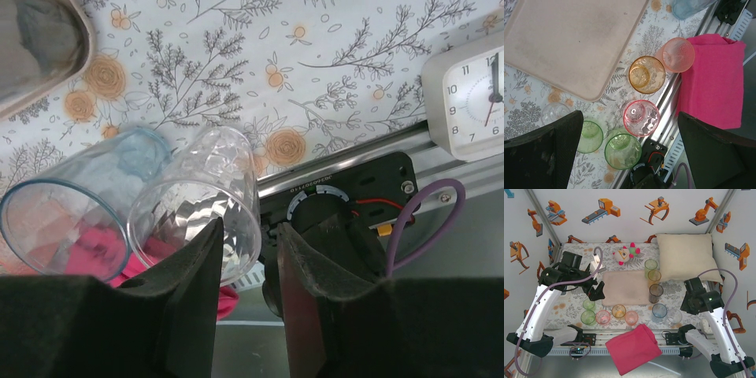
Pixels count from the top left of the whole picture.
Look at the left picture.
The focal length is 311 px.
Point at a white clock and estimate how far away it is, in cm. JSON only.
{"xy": [472, 91], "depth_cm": 24.5}
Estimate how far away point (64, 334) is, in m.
0.032
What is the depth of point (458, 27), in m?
0.249
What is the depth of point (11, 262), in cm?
39.7
